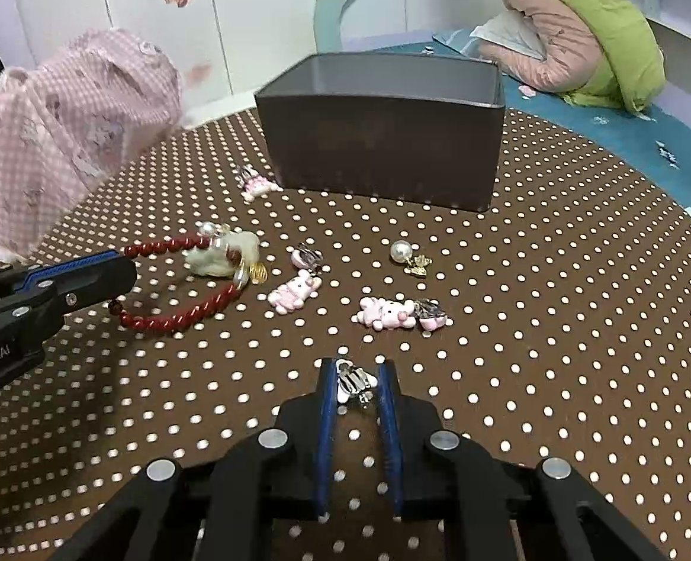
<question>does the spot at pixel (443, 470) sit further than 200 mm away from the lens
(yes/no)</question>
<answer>no</answer>
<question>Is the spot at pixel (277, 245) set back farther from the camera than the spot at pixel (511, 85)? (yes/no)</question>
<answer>no</answer>
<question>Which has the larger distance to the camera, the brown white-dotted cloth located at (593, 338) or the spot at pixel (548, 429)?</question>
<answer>the brown white-dotted cloth located at (593, 338)</answer>
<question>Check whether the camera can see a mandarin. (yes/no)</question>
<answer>no</answer>
